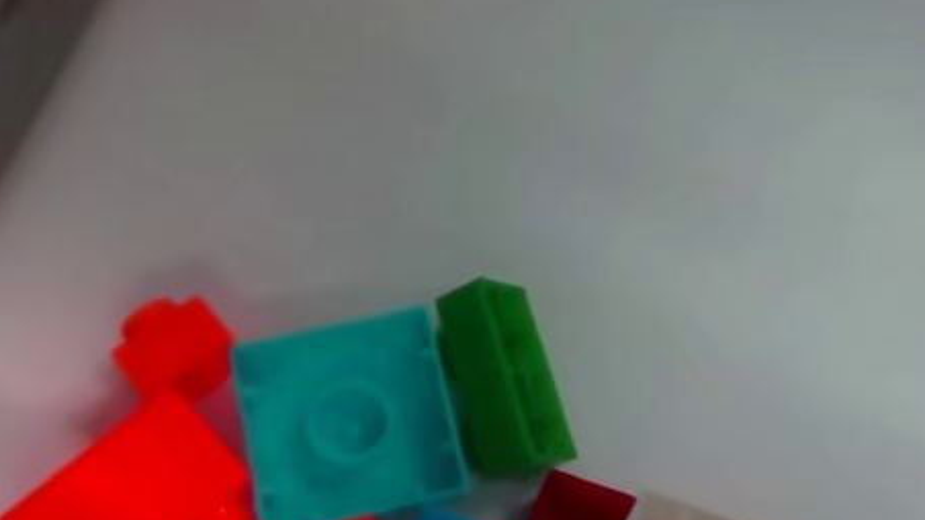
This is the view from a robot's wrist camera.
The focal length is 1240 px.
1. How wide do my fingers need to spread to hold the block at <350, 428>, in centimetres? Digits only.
3
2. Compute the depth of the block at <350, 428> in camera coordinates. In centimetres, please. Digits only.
20
